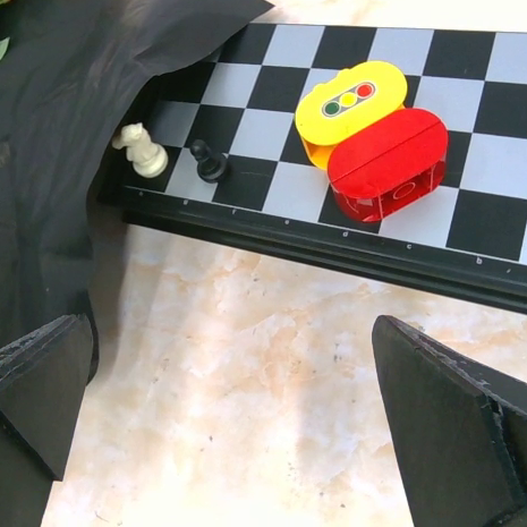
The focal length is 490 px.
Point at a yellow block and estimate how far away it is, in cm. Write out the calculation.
Location: (348, 102)
Endpoints: (302, 142), (395, 67)
Apparent span = √((395 − 302)² + (142 − 67)²) = 119 px
True span ≈ 6.6 cm
Depth = focal length × true span / apparent span = 490 × 6.6 / 119 = 27.2 cm
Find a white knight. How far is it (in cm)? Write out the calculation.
Location: (145, 152)
Endpoints: (121, 129), (160, 172)
Apparent span = √((160 − 121)² + (172 − 129)²) = 58 px
True span ≈ 3.9 cm
Depth = focal length × true span / apparent span = 490 × 3.9 / 58 = 32.9 cm
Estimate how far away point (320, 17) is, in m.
0.38
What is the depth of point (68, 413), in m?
0.13
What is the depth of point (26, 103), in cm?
45.5
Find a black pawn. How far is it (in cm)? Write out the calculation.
Location: (211, 161)
Endpoints: (191, 152), (224, 175)
Apparent span = √((224 − 191)² + (175 − 152)²) = 40 px
True span ≈ 2.6 cm
Depth = focal length × true span / apparent span = 490 × 2.6 / 40 = 31.9 cm
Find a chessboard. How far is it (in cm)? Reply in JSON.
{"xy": [521, 240], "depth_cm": 25.0}
